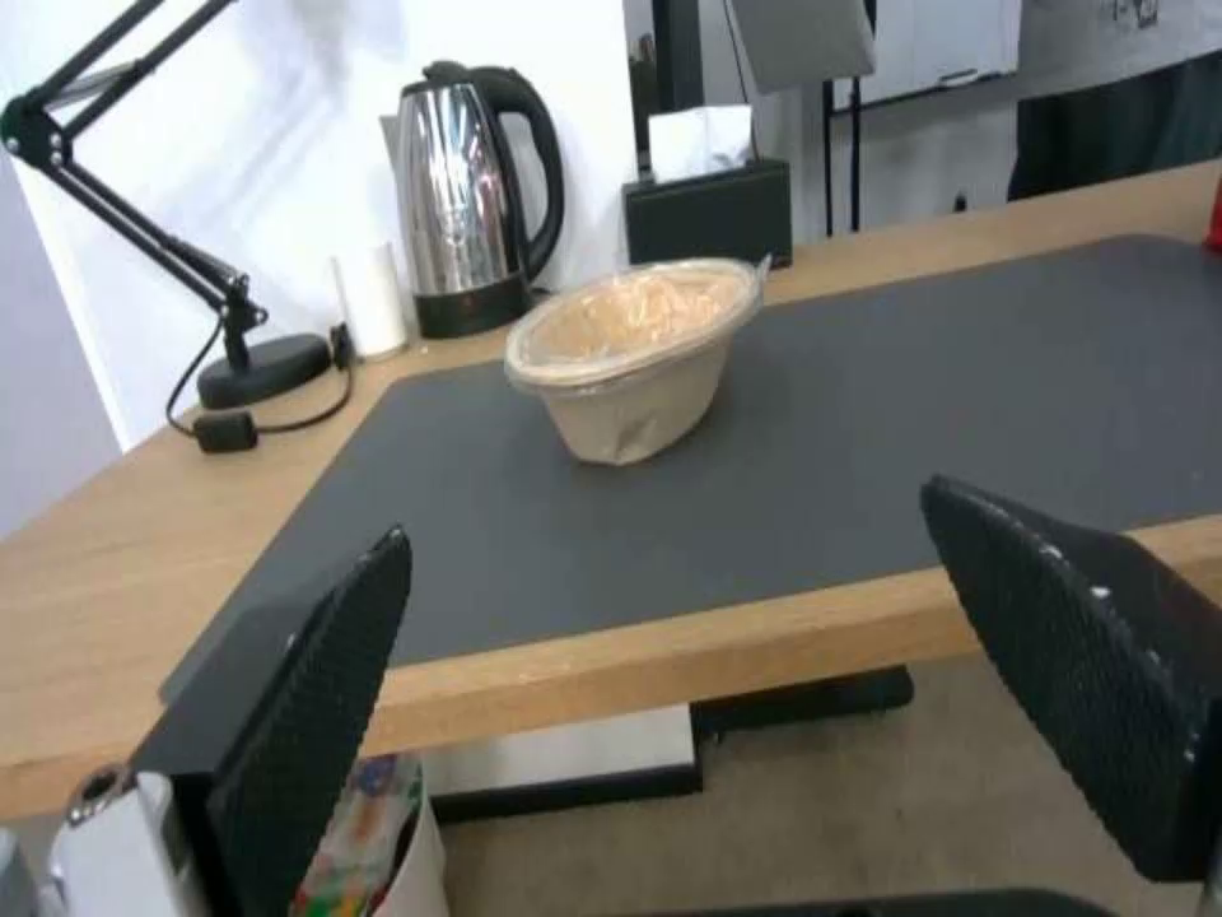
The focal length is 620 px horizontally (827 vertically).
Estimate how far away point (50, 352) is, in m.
0.869
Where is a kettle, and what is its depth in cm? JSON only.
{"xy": [472, 259], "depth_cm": 72.3}
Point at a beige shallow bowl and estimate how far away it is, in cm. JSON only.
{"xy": [605, 371], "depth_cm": 31.9}
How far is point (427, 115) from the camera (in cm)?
68.6
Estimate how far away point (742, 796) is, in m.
1.193
